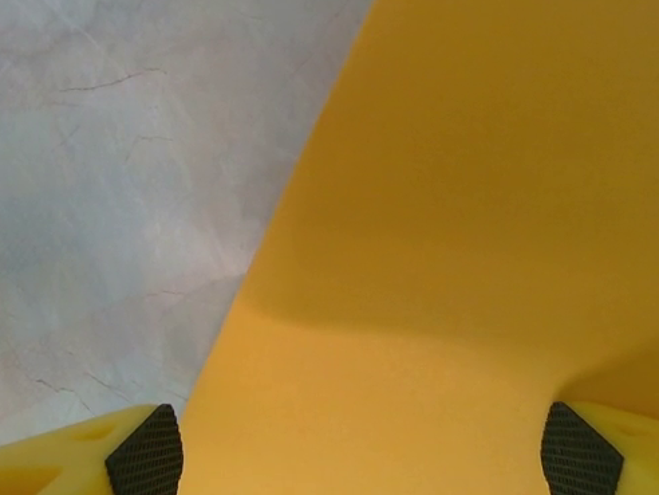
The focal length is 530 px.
Need to know if the spot at pixel column 185, row 149 is further from the camera than the spot at pixel column 339, row 200. True or false?
True
What's the camera-distance offset of the spot at pixel column 109, row 146 beyond the spot at pixel column 190, row 59, in m? Tell me briefly.
About 0.026 m.
So how far away from us is the spot at pixel column 311, row 285 in this picture, in m? Tell me briefly.
It's about 0.115 m away.
What depth does the camera see the spot at pixel column 456, row 313 at, in m? Tell me briefly.
0.096 m.
Find the depth of the spot at pixel column 324, row 77. I need it in m. Tell me briefly.
It's roughly 0.097 m from the lens.
How far do you reckon the spot at pixel column 185, row 149 is from the spot at pixel column 109, row 146, in m? Tell me briefly.
roughly 0.030 m
